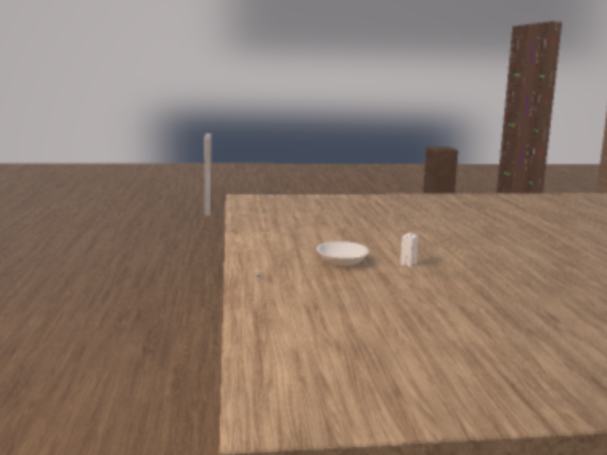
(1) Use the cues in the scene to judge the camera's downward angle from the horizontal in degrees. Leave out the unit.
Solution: 16
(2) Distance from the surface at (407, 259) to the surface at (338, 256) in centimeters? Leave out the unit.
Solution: 12.4
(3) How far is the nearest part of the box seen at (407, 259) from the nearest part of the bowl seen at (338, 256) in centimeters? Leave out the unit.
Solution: 5.7
